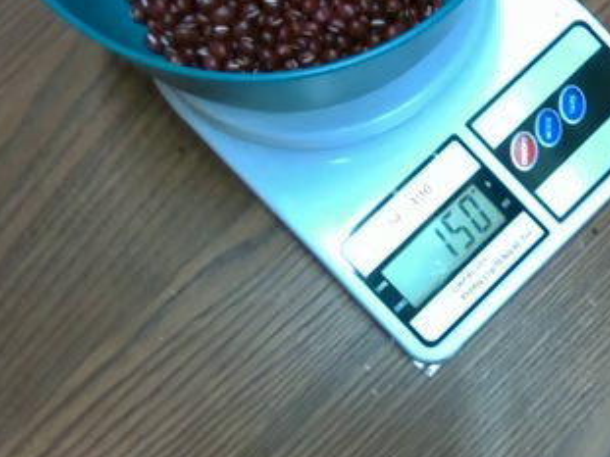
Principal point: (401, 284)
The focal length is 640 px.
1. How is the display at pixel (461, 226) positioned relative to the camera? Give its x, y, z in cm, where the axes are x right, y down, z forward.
2.4, -2.3, 25.4
